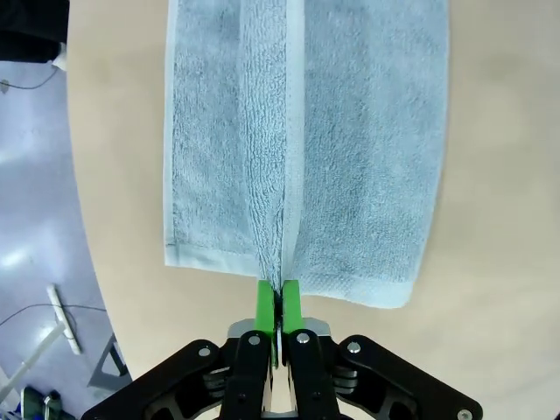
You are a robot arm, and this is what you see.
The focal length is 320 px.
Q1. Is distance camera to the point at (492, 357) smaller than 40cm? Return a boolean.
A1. True

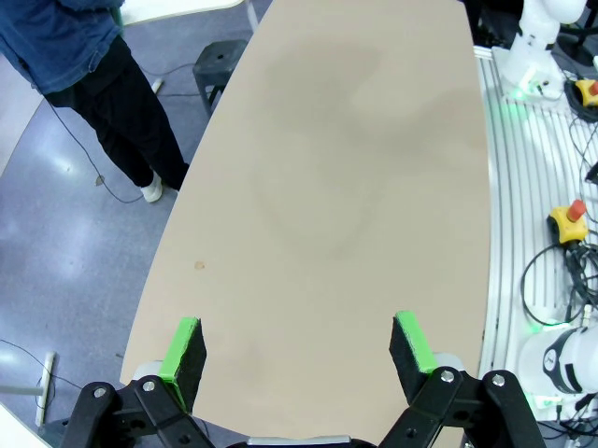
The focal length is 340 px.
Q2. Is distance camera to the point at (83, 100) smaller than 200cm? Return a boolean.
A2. True

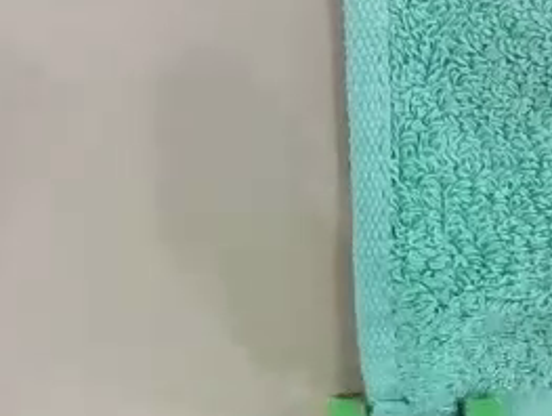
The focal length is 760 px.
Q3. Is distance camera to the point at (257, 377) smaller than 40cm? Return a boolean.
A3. True

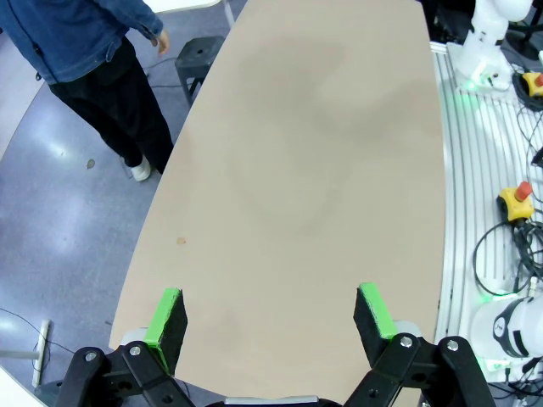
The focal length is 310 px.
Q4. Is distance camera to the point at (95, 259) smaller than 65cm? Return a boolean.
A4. False

